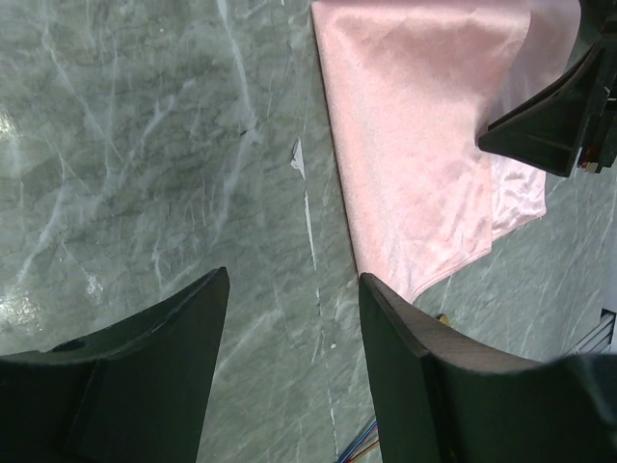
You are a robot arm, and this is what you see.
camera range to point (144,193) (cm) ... 21.2
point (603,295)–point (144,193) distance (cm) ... 78.1
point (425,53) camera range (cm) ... 28.3
